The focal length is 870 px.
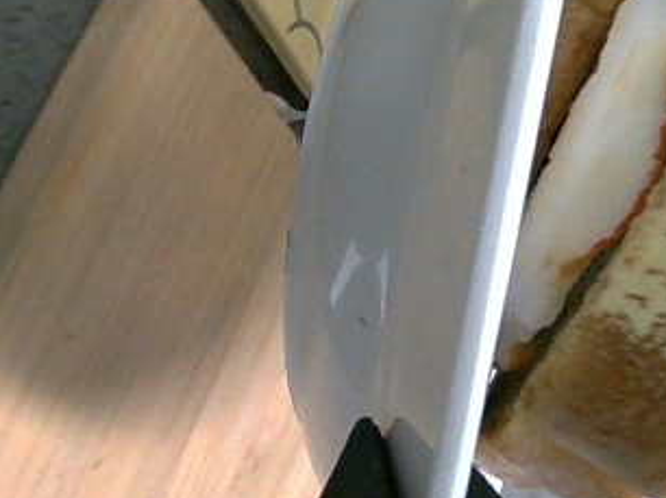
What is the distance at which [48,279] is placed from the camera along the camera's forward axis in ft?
0.606

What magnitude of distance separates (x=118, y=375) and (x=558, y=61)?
0.139 m

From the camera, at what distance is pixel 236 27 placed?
240 mm

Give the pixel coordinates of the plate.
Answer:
(421,218)

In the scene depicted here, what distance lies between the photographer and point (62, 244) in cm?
18.6

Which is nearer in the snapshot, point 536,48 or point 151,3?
point 536,48

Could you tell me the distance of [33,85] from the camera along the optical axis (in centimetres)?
18.8

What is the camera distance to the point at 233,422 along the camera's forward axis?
26.6cm

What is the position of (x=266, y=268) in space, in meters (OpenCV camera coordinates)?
(-0.020, 0.006, 0.263)

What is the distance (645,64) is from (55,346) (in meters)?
0.136

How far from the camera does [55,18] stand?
7.51 inches

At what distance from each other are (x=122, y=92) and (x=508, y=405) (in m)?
0.119

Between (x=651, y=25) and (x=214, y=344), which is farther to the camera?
(x=214, y=344)

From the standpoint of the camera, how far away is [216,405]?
0.838 feet

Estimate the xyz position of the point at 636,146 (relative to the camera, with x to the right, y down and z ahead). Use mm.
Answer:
(37, -12, 107)

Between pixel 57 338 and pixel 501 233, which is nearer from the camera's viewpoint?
pixel 501 233

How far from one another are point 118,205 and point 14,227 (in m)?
0.027

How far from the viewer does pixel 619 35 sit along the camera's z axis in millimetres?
110
